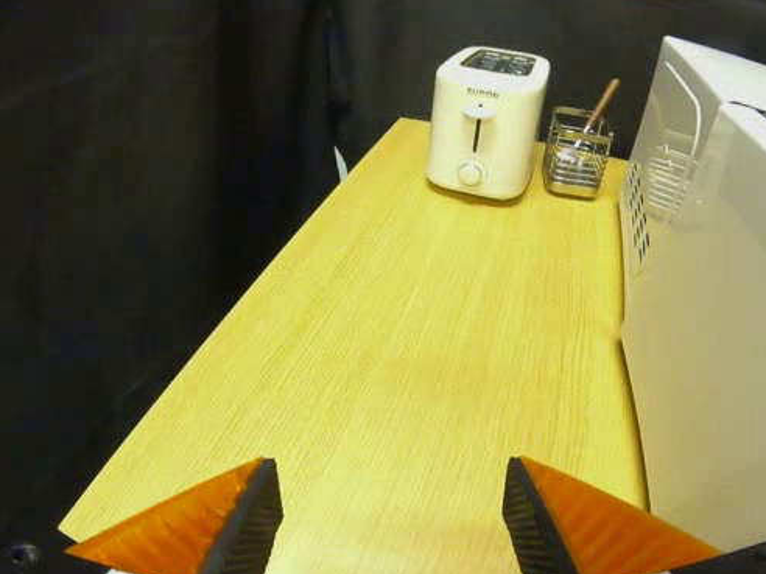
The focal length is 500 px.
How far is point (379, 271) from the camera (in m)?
0.454
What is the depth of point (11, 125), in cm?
28.8
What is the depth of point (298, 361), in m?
0.359
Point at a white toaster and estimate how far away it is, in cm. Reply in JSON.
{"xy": [491, 84], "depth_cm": 48.3}
